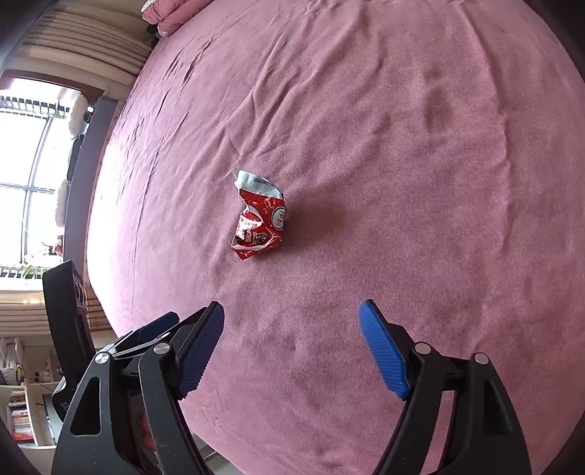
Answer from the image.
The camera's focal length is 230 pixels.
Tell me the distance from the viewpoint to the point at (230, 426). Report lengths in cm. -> 26.7 centimeters.
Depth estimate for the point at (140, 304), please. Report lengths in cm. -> Its depth is about 42.6 centimeters.
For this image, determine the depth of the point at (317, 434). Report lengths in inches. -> It's roughly 7.8 inches from the lens.
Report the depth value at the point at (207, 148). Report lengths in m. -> Depth: 0.318 meters.
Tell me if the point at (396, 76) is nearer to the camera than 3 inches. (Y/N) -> N
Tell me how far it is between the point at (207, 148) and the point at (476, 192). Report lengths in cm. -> Roughly 36.0 centimeters in a straight line.
